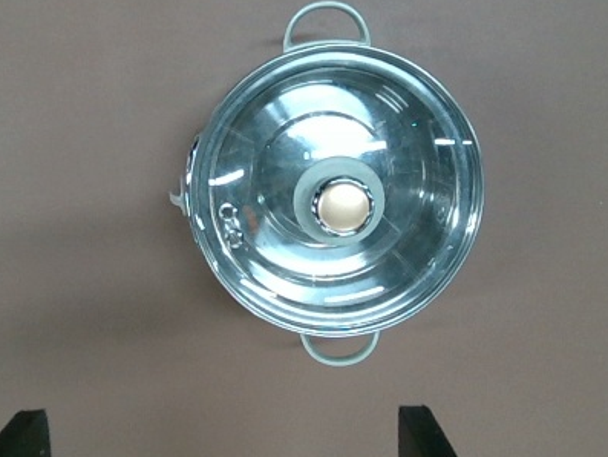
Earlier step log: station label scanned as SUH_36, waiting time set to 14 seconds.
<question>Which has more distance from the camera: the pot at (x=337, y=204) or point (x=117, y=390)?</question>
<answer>Point (x=117, y=390)</answer>
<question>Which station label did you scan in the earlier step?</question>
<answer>SUH_36</answer>
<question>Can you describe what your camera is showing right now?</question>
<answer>A round container with a shiny see-through lid, a pale central knob and light-coloured loop handles sits on a plain brownish surface, with two dark gripper fingertips at the bottom edge.</answer>
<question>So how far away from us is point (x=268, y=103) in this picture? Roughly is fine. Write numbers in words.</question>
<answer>Fifty-two centimetres</answer>
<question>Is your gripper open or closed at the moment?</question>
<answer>Open</answer>
